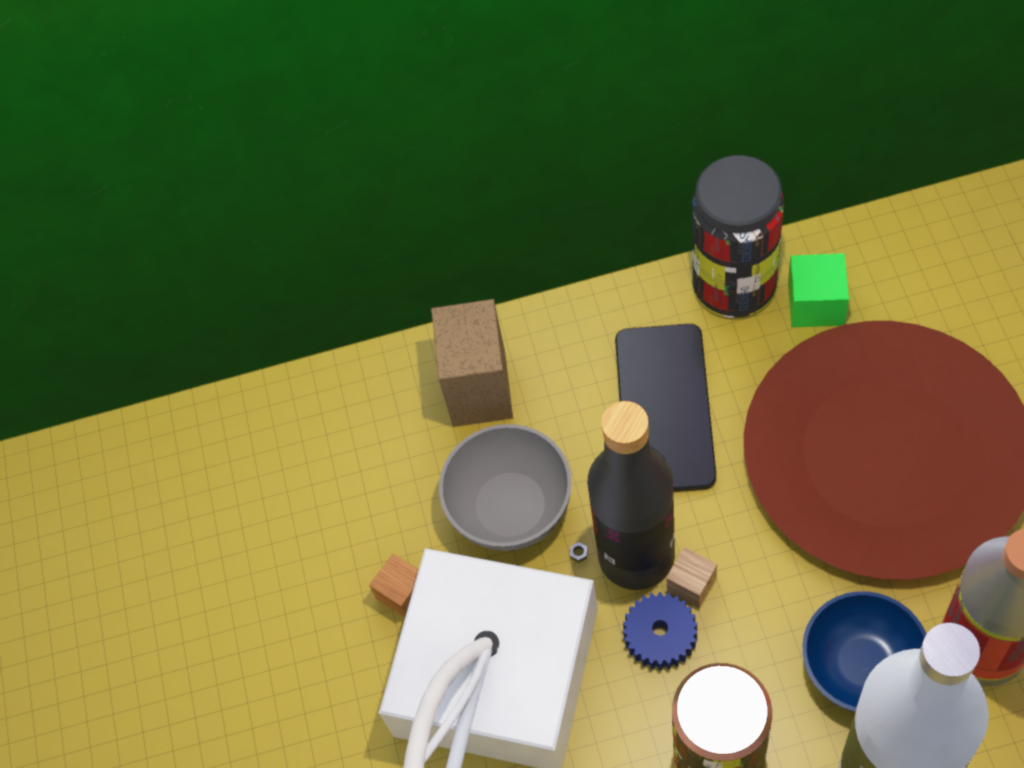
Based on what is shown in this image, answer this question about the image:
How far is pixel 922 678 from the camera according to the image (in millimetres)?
878

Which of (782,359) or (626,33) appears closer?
(782,359)

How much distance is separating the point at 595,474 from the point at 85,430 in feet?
1.577

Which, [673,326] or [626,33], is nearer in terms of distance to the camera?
[673,326]

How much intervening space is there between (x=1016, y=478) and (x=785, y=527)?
0.181 meters

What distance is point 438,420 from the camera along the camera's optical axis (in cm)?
129.2

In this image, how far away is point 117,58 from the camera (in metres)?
1.350

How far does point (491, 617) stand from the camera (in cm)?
113.8

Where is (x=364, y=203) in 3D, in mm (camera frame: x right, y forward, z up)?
(-152, 1615, 186)

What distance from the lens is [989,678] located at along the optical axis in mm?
1127

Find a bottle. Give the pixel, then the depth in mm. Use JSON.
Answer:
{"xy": [631, 502], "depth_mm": 1073}

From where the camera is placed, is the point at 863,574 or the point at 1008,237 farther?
the point at 1008,237

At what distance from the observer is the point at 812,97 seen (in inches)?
65.09

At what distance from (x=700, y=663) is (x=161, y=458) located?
474 millimetres

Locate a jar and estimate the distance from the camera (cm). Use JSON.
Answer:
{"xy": [736, 236], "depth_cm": 119.9}

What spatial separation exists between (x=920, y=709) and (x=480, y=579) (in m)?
0.360

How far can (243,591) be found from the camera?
4.066 ft

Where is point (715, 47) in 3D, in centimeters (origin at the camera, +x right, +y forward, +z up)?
(20.0, 154.1, 33.0)

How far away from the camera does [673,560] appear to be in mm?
1206
